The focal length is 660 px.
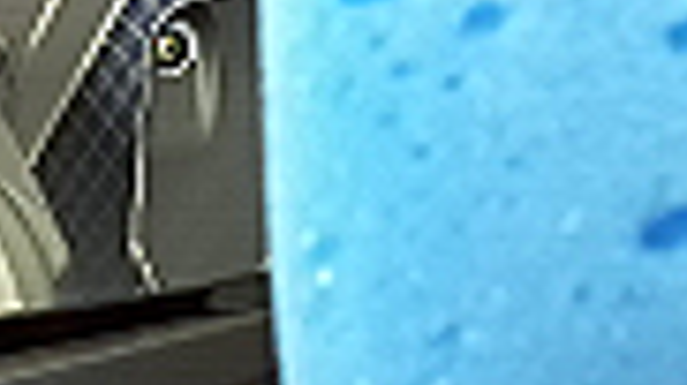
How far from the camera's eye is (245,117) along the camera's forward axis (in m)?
0.61

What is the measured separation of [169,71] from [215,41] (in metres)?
0.06

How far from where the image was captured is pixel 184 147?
2.117 feet

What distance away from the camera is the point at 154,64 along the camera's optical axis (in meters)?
0.68

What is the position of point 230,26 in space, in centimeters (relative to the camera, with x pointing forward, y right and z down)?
(63.4, -10.7, -15.6)

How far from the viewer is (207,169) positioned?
621 millimetres

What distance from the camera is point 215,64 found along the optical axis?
25.08 inches

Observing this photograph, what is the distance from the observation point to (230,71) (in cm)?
62.6

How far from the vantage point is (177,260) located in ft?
2.06

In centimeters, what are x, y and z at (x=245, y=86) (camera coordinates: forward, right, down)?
(61.3, -9.0, -9.7)

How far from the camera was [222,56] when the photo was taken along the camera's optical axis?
0.63 meters
